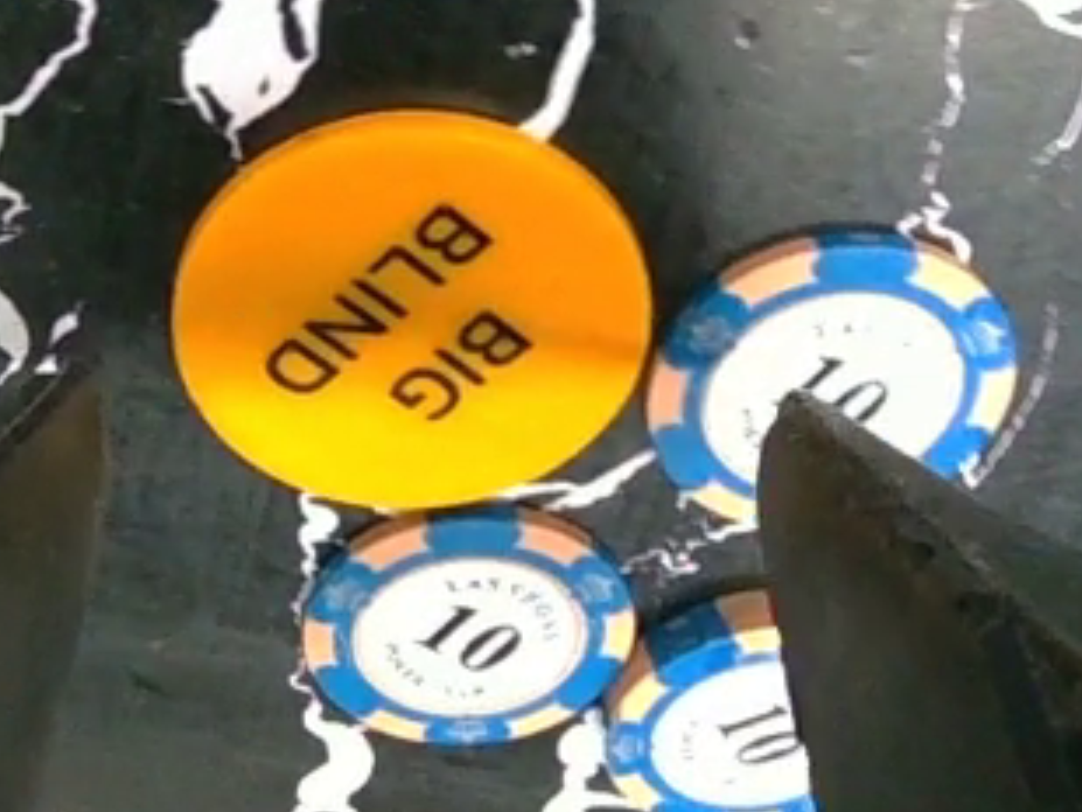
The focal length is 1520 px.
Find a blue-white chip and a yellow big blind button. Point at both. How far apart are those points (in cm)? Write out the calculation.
Blue-white chip: pixel (474, 600), depth: about 17.9 cm
Yellow big blind button: pixel (411, 302), depth: about 15.3 cm
Gap across the image: about 3.7 cm
Depth gap = 17.9 - 15.3 = 2.6 cm
Total distance = sqrt(gap across the image^2 + depth gap^2) = sqrt(3.7^2 + 2.6^2) = 4.5 cm
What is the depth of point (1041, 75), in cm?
14.6
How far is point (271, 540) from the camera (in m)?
0.18
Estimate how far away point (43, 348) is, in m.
0.16
